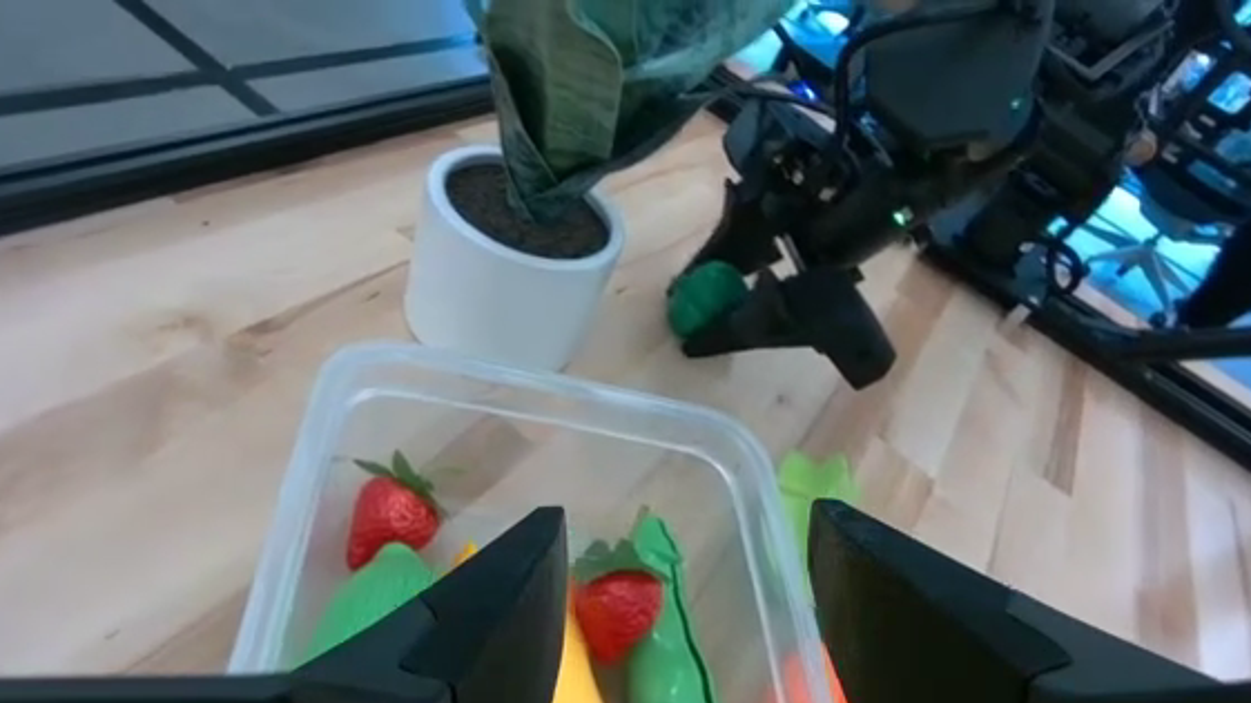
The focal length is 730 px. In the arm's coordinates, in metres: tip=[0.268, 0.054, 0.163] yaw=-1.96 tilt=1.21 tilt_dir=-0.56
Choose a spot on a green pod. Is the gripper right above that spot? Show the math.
Green pod: pixel (667, 646)
Where the gripper would land: below the picture
Gap right in the picture ≈ 0.065 m
Gap up in the picture ≈ 0.065 m
Picture right, in the arm's axes = (cos(yaw), sin(yaw)) = (cos(-1.96), sin(-1.96)) = (-0.379, -0.925)
Picture up, in the arm's axes = (-sin(yaw), cos(yaw)) = (0.925, -0.379)
Move = gap right × picture right + gap up × picture up = 0.065 × (-0.379, -0.925) + 0.065 × (0.925, -0.379) = (0.035, -0.085) m
Target = tip + move = (0.268, 0.054) + (0.035, -0.085) = (0.303, -0.031) m
Length of the move = √(0.035² + (-0.085)²) = 0.092 m
Lined up (within 0.02 m)? 0.092 ≥ 0.02, so no
